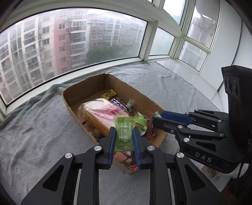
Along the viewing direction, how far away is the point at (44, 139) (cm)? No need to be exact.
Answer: Roughly 17 centimeters.
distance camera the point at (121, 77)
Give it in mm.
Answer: 421 millimeters.
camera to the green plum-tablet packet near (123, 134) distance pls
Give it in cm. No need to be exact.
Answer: The depth is 12 centimeters.
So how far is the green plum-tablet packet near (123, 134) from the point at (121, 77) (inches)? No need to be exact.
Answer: It's about 14 inches.
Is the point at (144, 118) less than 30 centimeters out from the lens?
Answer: yes
